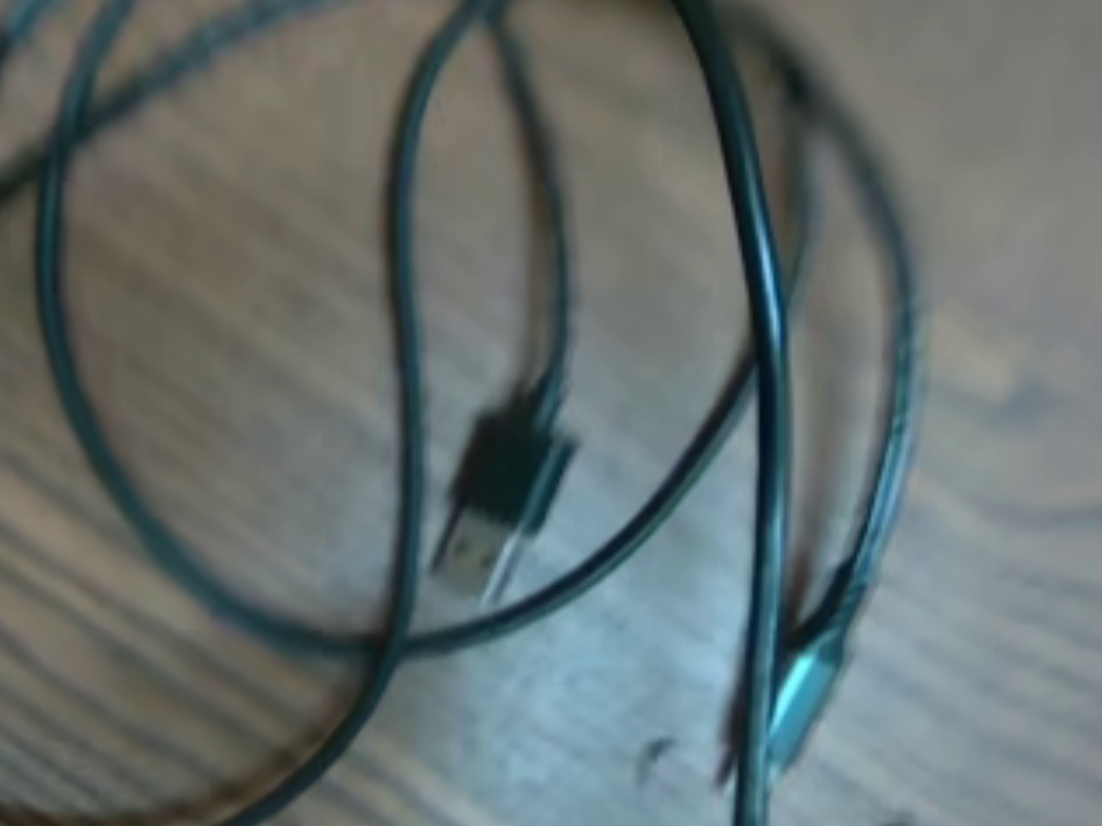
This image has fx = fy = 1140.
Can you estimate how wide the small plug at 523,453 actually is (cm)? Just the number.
1.6
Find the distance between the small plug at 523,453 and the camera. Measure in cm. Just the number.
19.2
